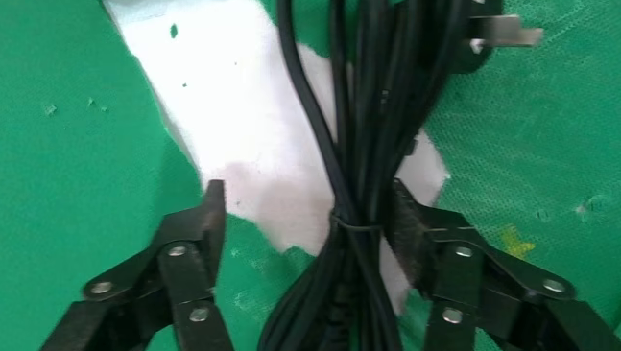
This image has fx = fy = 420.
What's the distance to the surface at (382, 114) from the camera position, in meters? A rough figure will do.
0.15 meters
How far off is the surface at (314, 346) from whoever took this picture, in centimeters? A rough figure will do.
17 centimeters
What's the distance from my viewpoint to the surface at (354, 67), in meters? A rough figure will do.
0.16 meters
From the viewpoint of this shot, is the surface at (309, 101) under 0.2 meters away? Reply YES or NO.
YES
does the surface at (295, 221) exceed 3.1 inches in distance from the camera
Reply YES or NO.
YES
